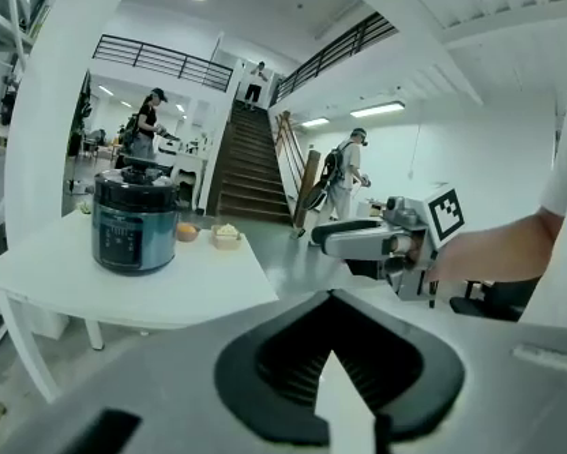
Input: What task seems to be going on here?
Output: Someone seems to be using hand-held grippers to work with items on a white table.
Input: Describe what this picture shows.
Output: A wide-angle view of a bright indoor space shows a gripper in front, an arm with another gripper device on the right, a table with a cooker on the left, and people near a staircase behind.
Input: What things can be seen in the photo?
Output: Cooker, white table, staircase, railings, people, backpack, grippers, black-and-white marker, ceiling lights
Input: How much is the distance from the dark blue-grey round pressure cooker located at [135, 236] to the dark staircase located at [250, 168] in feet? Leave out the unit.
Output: 12.0
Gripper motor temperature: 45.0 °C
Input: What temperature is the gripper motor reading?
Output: The gripper motor reads 45.0 °C.
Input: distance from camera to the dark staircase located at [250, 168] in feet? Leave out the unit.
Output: 12.9
